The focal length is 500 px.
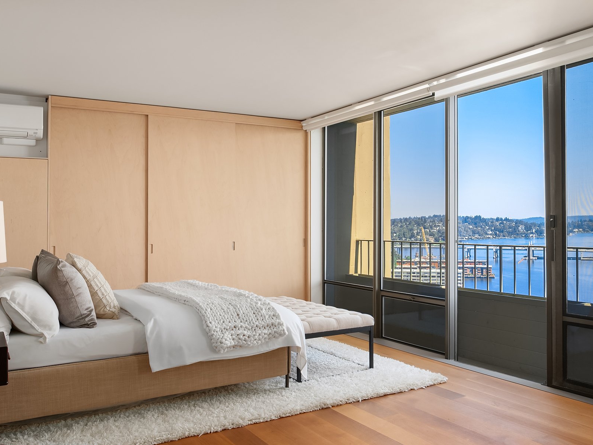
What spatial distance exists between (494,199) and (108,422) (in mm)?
3572

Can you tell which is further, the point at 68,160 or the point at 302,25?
the point at 68,160

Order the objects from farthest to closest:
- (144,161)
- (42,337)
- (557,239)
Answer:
1. (144,161)
2. (557,239)
3. (42,337)

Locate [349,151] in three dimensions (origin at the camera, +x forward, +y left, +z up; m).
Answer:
(5.92, -0.64, 0.85)

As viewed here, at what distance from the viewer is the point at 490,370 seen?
13.4 ft

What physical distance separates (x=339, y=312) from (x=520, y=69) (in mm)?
2334

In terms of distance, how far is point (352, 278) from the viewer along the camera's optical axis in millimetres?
5856

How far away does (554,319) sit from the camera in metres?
3.56

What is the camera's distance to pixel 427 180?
4780mm

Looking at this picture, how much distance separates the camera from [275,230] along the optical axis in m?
6.12

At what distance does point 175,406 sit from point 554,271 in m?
2.79

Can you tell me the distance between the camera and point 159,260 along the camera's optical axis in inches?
213

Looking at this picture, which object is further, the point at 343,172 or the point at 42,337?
the point at 343,172

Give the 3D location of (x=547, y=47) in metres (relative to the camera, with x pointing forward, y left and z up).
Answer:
(3.46, -1.76, 1.23)

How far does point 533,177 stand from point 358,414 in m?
2.60

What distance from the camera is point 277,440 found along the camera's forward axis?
2.70 m

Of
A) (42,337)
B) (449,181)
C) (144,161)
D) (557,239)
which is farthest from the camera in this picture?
(144,161)

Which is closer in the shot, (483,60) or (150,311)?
(150,311)

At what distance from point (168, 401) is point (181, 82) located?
9.07 ft

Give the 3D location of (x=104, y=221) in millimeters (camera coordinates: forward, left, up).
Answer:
(5159, 1991, 16)

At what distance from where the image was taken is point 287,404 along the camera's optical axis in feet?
10.4

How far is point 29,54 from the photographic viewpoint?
3.75 meters

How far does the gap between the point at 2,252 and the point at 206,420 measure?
4.71ft
